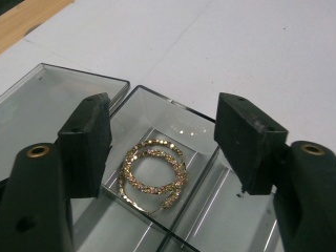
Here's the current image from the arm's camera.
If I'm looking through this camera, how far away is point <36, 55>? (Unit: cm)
About 22.5 centimeters
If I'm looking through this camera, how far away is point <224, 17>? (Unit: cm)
About 25.5 centimeters
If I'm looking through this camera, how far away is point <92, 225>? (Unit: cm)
About 14.1 centimeters
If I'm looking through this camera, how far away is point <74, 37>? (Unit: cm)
About 24.0 centimeters
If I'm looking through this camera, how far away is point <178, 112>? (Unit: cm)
About 14.7 centimeters
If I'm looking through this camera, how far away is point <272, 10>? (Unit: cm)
About 26.0 centimeters
